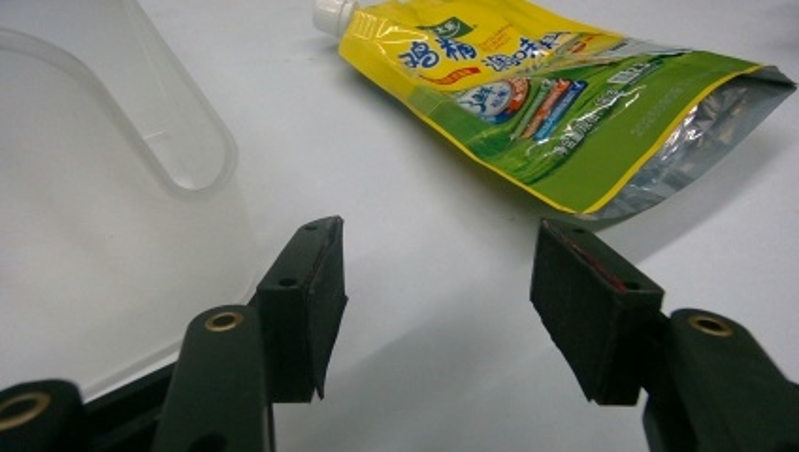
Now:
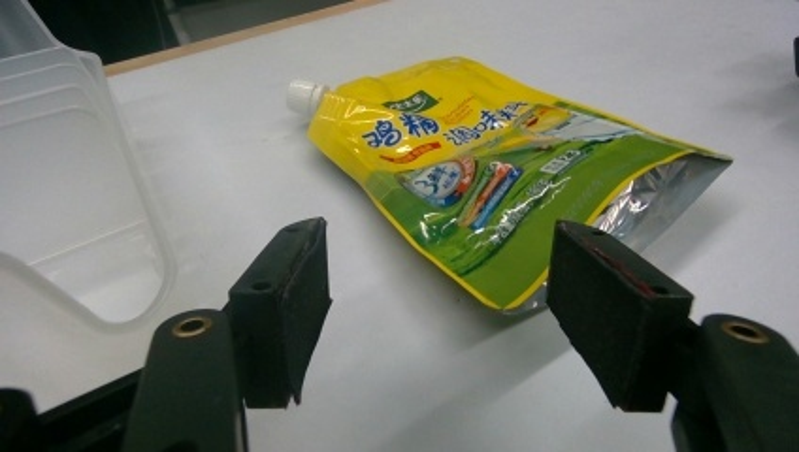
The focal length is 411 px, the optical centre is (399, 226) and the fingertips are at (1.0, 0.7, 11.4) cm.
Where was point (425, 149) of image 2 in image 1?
[463, 73]
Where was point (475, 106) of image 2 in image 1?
[513, 34]
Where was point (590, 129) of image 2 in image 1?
[652, 47]
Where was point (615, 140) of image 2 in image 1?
[685, 54]
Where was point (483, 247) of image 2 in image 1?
[548, 158]
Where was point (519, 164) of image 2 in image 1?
[580, 78]
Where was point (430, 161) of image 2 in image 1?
[472, 83]
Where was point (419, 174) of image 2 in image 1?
[462, 94]
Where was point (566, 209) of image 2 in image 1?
[641, 118]
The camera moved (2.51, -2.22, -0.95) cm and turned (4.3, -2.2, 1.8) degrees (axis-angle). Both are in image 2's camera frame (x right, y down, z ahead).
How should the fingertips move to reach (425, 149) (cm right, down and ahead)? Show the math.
In image 1: (463, 73)
Lens distortion: small
Corrected for the turn = (463, 73) rotated by (-4.3, 2.2, -1.8) degrees = (473, 104)
Parallax in x = 473 - 425 = 48 px
Pixels from centre = 473 - 399 = 74 px
Depth = (focal length × move right - pixels from centre × move ahead) / parallax = (411 × 2.51 - 74 × (-0.95)) / 48 = (1031.61 - (-70.3)) / 48 = 1101.91 / 48 = 23.0 cm
Right of the camera = (x - centre x) × depth / focal length = (425 - 399) × 23.0 / 411 = 1.5 cm
Down from the camera = (y - centre y) × depth / focal length = (149 - 226) × 23.0 / 411 = -4.3 cm
Offset = (right, down, depth) - fingertips = (1.5, -4.3, 23.0) - (1.0, 0.7, 11.4) = (0.5, -5.0, 11.6) cm
Between the fingers? no
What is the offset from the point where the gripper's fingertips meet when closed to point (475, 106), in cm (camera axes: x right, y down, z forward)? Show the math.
In image 1: (513, 34)
Lens distortion: small
Corrected for the turn = (513, 34) rotated by (-4.3, 2.2, -1.8) degrees = (521, 65)
Parallax in x = 521 - 475 = 46 px
Pixels from centre = 521 - 399 = 122 px
Depth = (focal length × move right - pixels from centre × move ahead) / parallax = (411 × 2.51 - 122 × (-0.95)) / 46 = (1031.61 - (-115.9)) / 46 = 1147.51 / 46 = 24.9 cm
Right of the camera = (x - centre x) × depth / focal length = (475 - 399) × 24.9 / 411 = 4.6 cm
Down from the camera = (y - centre y) × depth / focal length = (106 - 226) × 24.9 / 411 = -7.3 cm
Offset = (right, down, depth) - fingertips = (4.6, -7.3, 24.9) - (1.0, 0.7, 11.4) = (3.6, -8.0, 13.5) cm
Between the fingers? no
